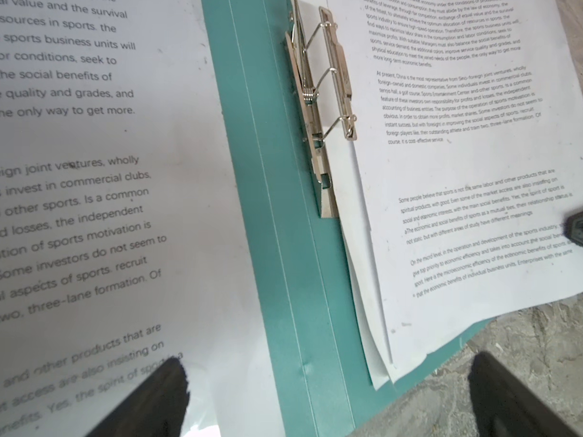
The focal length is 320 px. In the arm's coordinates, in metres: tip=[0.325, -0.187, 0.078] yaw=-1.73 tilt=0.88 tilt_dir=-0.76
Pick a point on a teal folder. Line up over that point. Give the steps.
Teal folder: at (328, 396)
Where the gripper would land: (246, 335)
Offset right in the picture ≈ 0.048 m
Offset up in the picture ≈ -0.034 m
Picture right, in the arm's axes = (cos(yaw), sin(yaw)) = (cos(-1.73), sin(-1.73)) = (-0.159, -0.987)
Picture up, in the arm's axes = (-sin(yaw), cos(yaw)) = (0.987, -0.159)
Move = offset right · picture right + offset up · picture up = 0.048 · (-0.159, -0.987) + (-0.034) · (0.987, -0.159) = (-0.041, -0.042) m
Goal = tip + move = (0.325, -0.187) + (-0.041, -0.042) = (0.284, -0.229) m
Distance to move = √((-0.041)² + (-0.042)²) = 0.059 m
Lined up before the move (within 0.02 m)? 0.059 ≥ 0.02, so no
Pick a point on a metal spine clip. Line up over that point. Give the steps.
Metal spine clip: at (296, 44)
Where the gripper would land: (246, 335)
Offset right in the picture ≈ 0.019 m
Offset up in the picture ≈ 0.142 m
Picture right, in the arm's axes = (cos(yaw), sin(yaw)) = (cos(-1.73), sin(-1.73)) = (-0.159, -0.987)
Picture up, in the arm's axes = (-sin(yaw), cos(yaw)) = (0.987, -0.159)
Move = offset right · picture right + offset up · picture up = 0.019 · (-0.159, -0.987) + 0.142 · (0.987, -0.159) = (0.137, -0.041) m
Goal = tip + move = (0.325, -0.187) + (0.137, -0.041) = (0.462, -0.228) m
Distance to move = √(0.137² + (-0.041)²) = 0.143 m
Lined up before the move (within 0.02 m)? 0.143 ≥ 0.02, so no
